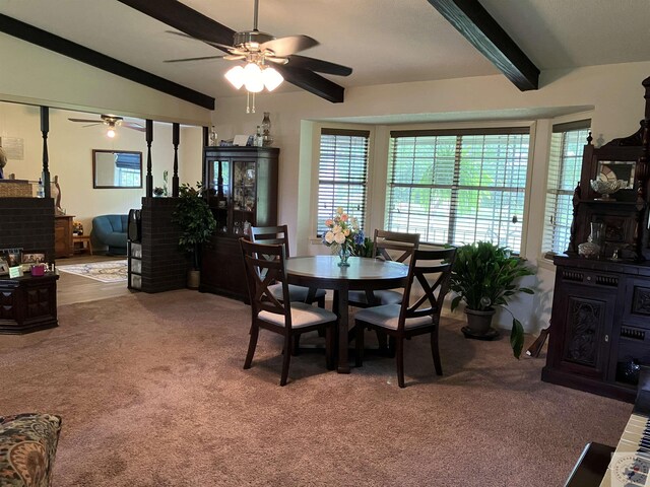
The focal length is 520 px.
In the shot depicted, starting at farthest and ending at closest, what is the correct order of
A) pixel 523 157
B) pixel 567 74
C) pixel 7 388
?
pixel 523 157
pixel 567 74
pixel 7 388

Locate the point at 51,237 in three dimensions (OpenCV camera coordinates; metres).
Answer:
(-2.76, -0.06, 5.23)

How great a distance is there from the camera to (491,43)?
340 centimetres

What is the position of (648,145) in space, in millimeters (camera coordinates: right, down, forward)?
(2179, -660, 3494)

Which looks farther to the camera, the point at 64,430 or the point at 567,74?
the point at 567,74

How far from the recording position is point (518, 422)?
123 inches

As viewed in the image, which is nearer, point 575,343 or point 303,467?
point 303,467

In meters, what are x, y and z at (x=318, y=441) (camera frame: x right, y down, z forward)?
(-0.04, 1.08, 2.82)

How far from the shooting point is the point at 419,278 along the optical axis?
11.8 feet

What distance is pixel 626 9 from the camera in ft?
10.2

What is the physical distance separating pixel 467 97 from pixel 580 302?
2.14 m

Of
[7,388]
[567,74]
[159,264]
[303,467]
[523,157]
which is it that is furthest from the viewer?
[159,264]

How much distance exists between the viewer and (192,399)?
130 inches

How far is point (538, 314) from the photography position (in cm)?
489

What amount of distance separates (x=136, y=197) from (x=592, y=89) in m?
7.86

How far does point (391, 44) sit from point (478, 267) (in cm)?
206

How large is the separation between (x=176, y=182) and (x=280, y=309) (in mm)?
3478

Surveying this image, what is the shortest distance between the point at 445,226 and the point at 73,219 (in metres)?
6.32

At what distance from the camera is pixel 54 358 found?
12.8 ft

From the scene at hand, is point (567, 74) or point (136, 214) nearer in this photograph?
point (567, 74)

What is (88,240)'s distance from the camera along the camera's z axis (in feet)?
28.9

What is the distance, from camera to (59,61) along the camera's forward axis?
17.0 ft

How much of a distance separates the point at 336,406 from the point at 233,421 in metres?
0.65
